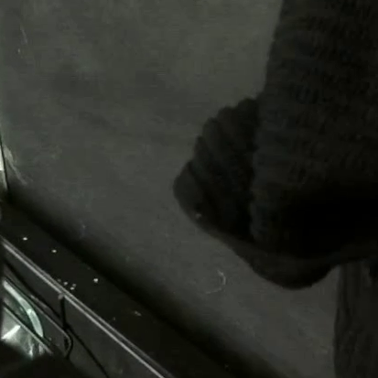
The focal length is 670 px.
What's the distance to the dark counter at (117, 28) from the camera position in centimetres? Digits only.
31.6
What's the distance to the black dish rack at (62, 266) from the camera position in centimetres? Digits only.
38.8
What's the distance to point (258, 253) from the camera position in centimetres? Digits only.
18.6
